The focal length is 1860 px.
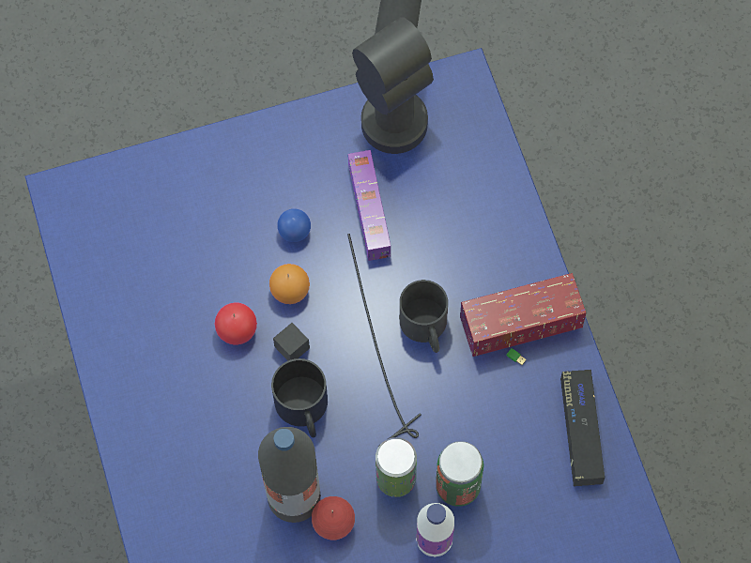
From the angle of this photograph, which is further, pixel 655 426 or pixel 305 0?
pixel 305 0

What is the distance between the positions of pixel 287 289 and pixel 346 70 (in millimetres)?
1232

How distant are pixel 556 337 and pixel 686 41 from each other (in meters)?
1.36

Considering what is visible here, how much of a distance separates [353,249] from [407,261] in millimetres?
97

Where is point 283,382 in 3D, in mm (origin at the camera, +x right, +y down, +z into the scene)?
(-154, 170, 3135)

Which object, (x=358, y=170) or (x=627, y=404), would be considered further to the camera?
(x=627, y=404)

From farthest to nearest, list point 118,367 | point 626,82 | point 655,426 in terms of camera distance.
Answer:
point 626,82
point 655,426
point 118,367

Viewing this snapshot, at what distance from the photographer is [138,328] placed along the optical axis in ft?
10.45

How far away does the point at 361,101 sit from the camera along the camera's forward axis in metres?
3.35

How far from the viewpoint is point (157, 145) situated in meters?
3.32

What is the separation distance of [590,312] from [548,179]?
33.1cm

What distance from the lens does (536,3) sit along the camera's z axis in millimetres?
4337

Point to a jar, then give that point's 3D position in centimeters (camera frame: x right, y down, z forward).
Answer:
(459, 474), at (13.3, 30.5, 294.0)

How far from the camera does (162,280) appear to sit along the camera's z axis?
3.22m

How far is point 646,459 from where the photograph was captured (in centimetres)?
390.3

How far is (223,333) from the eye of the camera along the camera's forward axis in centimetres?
312.6

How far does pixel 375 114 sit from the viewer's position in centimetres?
329.2

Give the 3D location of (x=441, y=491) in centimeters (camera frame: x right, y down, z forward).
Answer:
(10.7, 34.1, 301.9)
